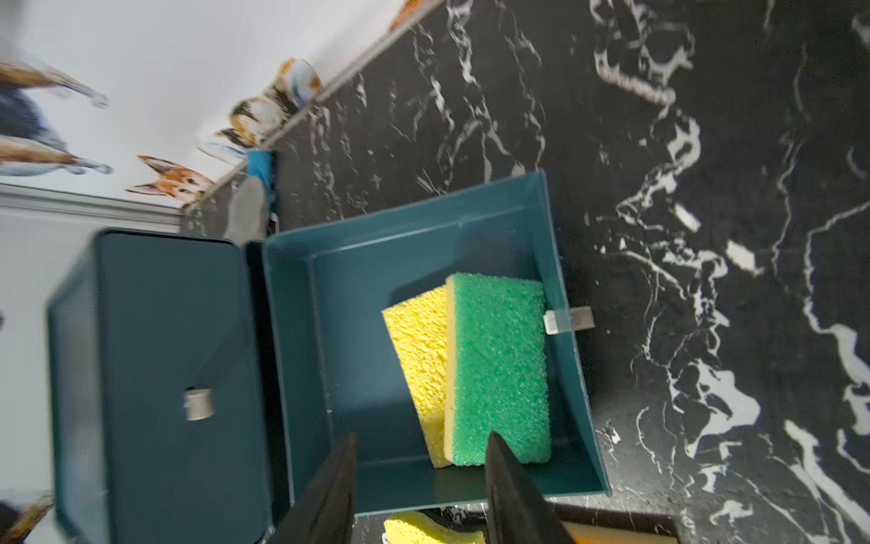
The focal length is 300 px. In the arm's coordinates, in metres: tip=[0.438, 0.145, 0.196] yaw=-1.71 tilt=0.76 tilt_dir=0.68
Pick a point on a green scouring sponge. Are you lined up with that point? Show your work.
Green scouring sponge: at (496, 365)
Going straight down, the gripper lands at: (544, 357)
Gap right in the image ~ -0.026 m
Gap up in the image ~ -0.004 m
Image right, in the arm's axes = (cos(yaw), sin(yaw)) = (cos(-1.71), sin(-1.71)) = (-0.139, -0.990)
Image up, in the arm's axes = (-sin(yaw), cos(yaw)) = (0.990, -0.139)
Move = gap right * image right + gap up * image up = -0.026 * (-0.139, -0.990) + (-0.004) * (0.990, -0.139) = (0.000, 0.026) m
New position = tip + move = (0.438, 0.145) + (0.000, 0.026) = (0.438, 0.171) m
Length of the move = sqrt(0.000**2 + 0.026**2) = 0.026 m
Lined up (within 0.02 m)? 0.026 >= 0.02, so no
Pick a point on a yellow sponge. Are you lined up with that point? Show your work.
Yellow sponge: at (415, 320)
Going straight down, the gripper lands at: (544, 357)
Gap right in the image ~ -0.087 m
Gap up in the image ~ 0.022 m
Image right, in the arm's axes = (cos(yaw), sin(yaw)) = (cos(-1.71), sin(-1.71)) = (-0.139, -0.990)
Image up, in the arm's axes = (-sin(yaw), cos(yaw)) = (0.990, -0.139)
Move = gap right * image right + gap up * image up = -0.087 * (-0.139, -0.990) + 0.022 * (0.990, -0.139) = (0.034, 0.083) m
New position = tip + move = (0.438, 0.145) + (0.034, 0.083) = (0.472, 0.228) m
Length of the move = sqrt(0.034**2 + 0.083**2) = 0.090 m
Lined up (within 0.02 m)? 0.090 >= 0.02, so no
